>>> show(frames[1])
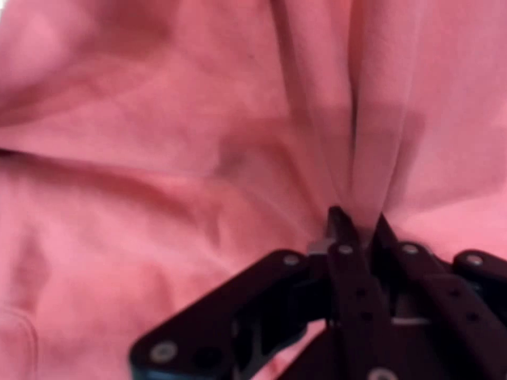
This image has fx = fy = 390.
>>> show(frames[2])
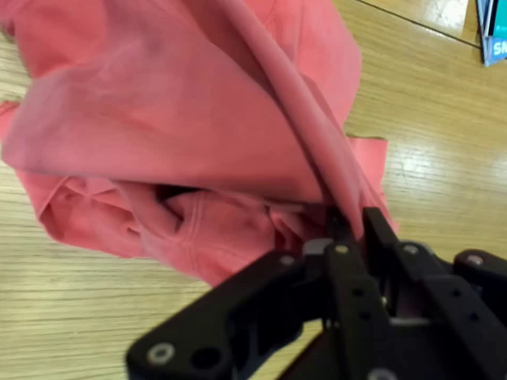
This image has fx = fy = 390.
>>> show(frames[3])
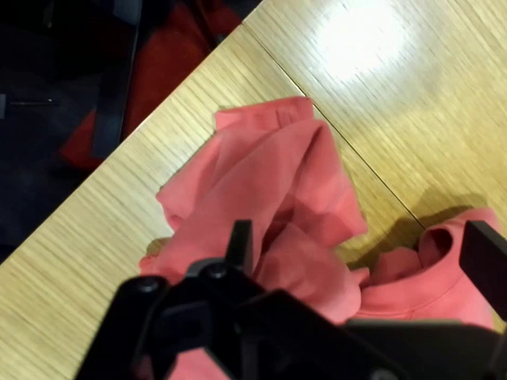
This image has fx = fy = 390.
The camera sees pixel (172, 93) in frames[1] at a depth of 6.9 inches.
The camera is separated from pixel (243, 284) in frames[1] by 4.3 inches.
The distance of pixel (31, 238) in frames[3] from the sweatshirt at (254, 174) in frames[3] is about 8.6 inches.
